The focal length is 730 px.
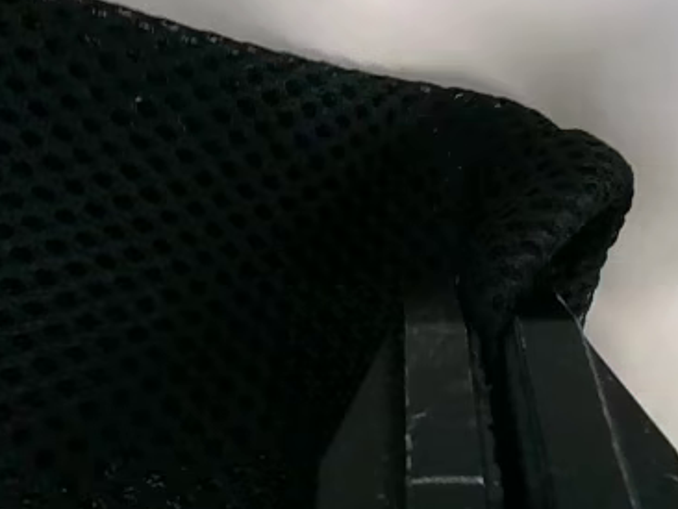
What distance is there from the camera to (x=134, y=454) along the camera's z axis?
0.313 feet

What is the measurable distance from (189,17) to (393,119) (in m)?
0.031

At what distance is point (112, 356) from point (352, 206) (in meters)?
0.038

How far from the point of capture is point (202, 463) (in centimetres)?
9.7

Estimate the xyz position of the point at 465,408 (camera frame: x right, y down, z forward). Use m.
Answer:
(0.011, 0.014, 0.064)

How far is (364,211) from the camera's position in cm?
10.5

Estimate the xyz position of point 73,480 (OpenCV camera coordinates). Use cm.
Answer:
(-3.2, 2.8, 9.3)

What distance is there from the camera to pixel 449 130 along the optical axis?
0.340 ft

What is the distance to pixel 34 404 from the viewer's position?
0.092m

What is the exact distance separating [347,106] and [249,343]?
0.036m

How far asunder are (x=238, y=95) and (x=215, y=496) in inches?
2.10

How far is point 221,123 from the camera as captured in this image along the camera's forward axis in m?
0.101

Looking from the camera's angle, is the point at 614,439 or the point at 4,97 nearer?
the point at 614,439

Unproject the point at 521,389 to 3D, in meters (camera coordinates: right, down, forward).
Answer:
(0.017, 0.012, 0.066)

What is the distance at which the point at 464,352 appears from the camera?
6.9 cm

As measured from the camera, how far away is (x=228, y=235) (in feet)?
0.332

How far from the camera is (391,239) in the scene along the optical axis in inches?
4.11

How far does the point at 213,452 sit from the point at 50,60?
0.179 ft

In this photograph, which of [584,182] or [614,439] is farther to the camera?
[584,182]

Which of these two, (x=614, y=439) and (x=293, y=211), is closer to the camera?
(x=614, y=439)
